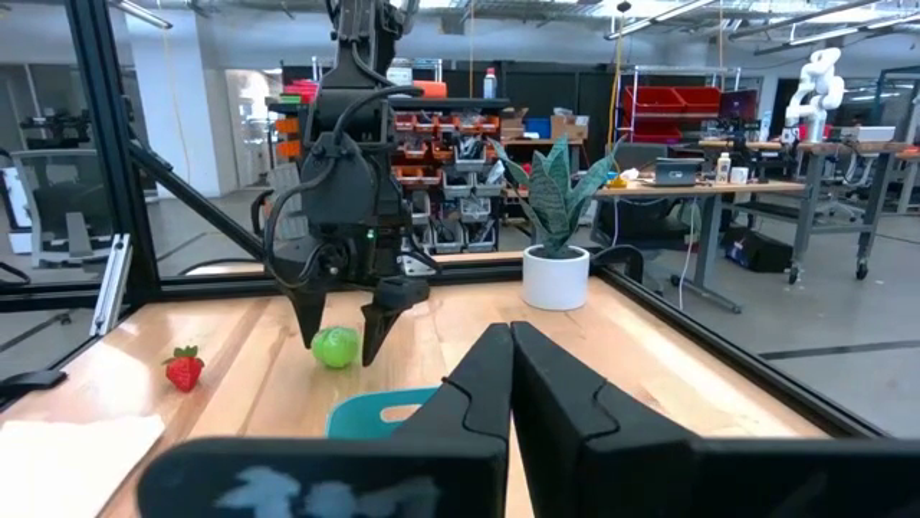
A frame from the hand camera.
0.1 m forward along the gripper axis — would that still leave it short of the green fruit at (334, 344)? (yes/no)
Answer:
yes
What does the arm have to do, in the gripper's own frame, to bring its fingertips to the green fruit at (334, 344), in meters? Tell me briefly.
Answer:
Go 0.148 m left, 0.200 m down and 0.335 m forward.
